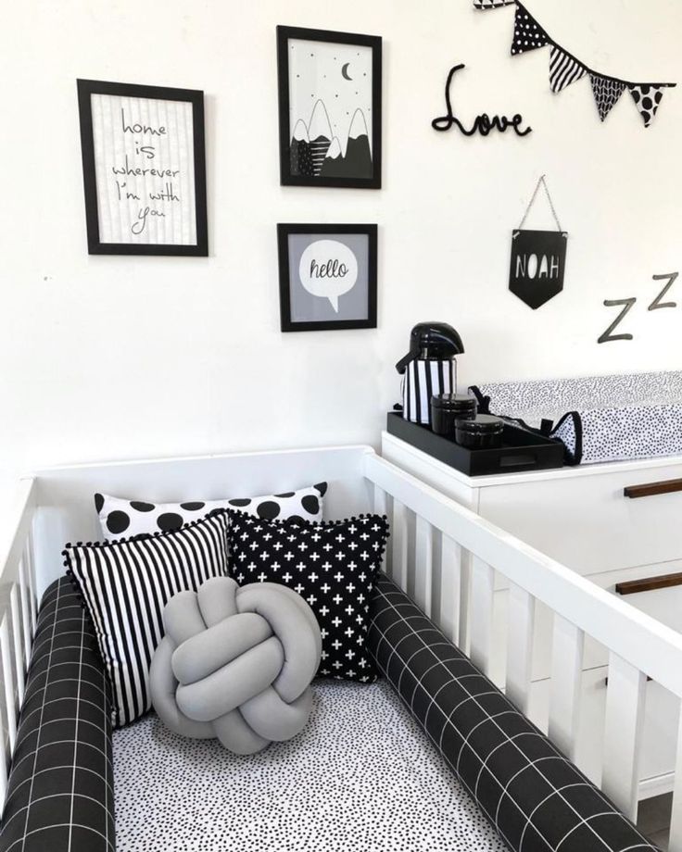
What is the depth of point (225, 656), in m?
1.121
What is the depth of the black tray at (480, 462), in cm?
141.9
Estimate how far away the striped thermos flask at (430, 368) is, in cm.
161.1
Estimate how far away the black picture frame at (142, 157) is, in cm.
147.4
